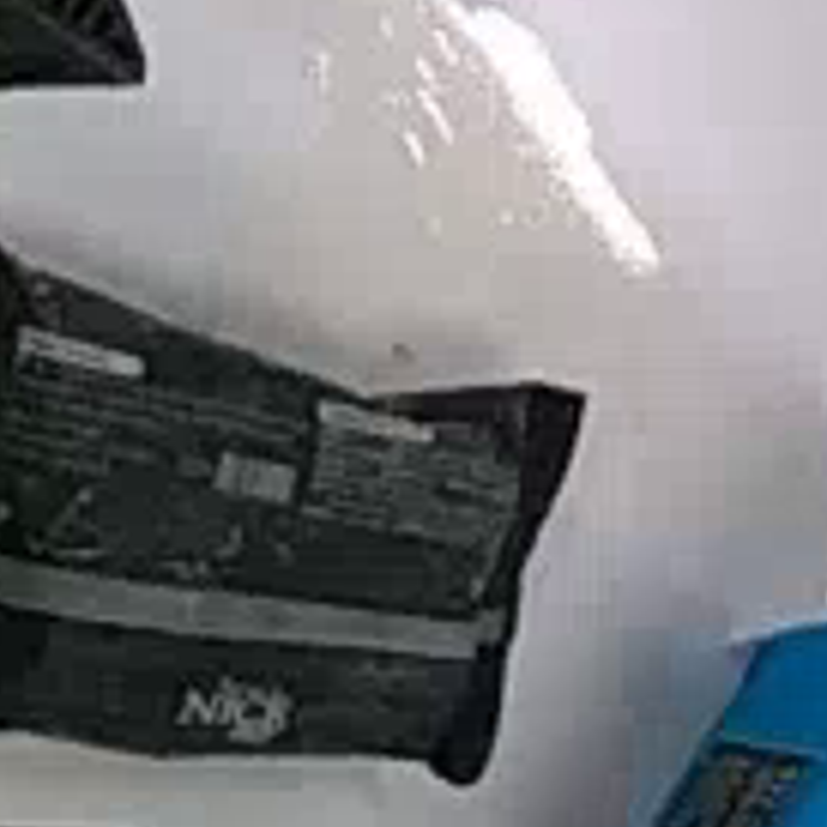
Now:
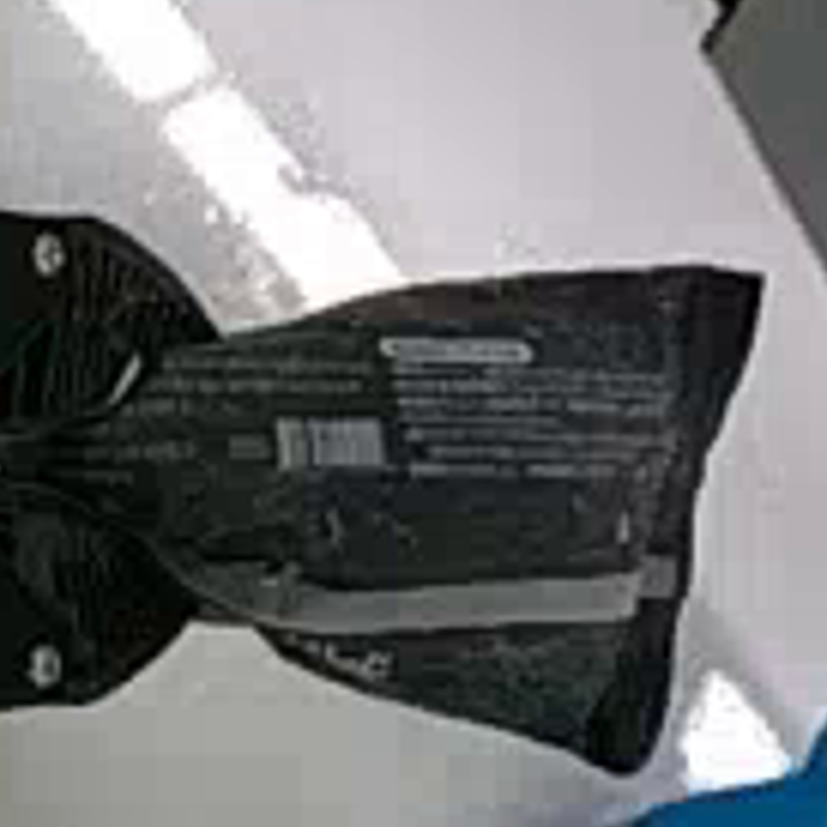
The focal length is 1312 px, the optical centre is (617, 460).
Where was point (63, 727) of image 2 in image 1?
hidden
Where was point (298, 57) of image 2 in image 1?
out of view
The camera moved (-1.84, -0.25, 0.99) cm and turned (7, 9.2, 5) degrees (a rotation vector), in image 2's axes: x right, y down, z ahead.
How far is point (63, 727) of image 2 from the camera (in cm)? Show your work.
Match in image 1: hidden, so can't triangulate
Depth by eye ≈ 23.7 cm
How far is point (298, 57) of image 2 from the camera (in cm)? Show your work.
Match in image 1: out of view, so can't triangulate
Depth by eye ≈ 28.9 cm
